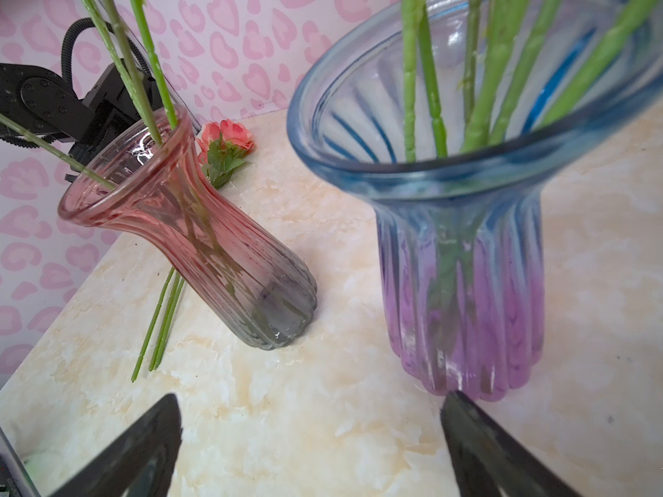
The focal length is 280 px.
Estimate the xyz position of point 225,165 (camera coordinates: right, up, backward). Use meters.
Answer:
(-0.215, 0.157, -0.548)

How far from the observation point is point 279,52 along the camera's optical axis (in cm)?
57.2

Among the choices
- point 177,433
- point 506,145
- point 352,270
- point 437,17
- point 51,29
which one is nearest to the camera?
point 506,145

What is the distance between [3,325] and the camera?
0.505m

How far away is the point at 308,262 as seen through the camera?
1.156ft

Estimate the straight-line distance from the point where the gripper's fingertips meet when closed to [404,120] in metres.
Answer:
0.114

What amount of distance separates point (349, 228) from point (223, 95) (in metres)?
0.574

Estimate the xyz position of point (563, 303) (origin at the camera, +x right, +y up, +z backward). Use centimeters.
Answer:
(18.2, -4.1, -23.5)

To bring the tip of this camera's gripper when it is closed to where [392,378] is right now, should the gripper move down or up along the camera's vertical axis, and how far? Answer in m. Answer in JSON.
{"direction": "down", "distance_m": 0.055}

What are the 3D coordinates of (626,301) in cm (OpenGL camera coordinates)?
(21.6, -3.6, -22.2)

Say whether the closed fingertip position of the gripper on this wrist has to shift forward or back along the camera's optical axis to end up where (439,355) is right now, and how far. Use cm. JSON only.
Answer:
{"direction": "forward", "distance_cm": 7.4}

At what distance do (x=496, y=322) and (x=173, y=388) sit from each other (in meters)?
0.347

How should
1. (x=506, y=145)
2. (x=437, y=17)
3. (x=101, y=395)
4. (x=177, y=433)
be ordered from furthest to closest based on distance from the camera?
(x=101, y=395) → (x=437, y=17) → (x=177, y=433) → (x=506, y=145)

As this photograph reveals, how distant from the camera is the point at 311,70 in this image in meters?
0.110

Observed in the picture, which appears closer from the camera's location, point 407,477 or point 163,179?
point 163,179

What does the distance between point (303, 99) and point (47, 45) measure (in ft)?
2.617

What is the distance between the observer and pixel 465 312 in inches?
5.35

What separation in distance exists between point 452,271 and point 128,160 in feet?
0.753

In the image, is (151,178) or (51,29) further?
(51,29)

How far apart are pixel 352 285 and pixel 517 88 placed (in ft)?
0.761

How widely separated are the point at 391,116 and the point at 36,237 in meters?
0.770

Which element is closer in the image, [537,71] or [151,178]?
[537,71]

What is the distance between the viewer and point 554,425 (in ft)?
0.647

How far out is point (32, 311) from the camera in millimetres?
541

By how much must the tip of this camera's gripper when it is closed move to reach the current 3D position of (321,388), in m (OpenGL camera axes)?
(-0.002, -0.073, -0.168)

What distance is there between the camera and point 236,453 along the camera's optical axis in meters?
0.256

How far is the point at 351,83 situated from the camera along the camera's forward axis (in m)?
0.117
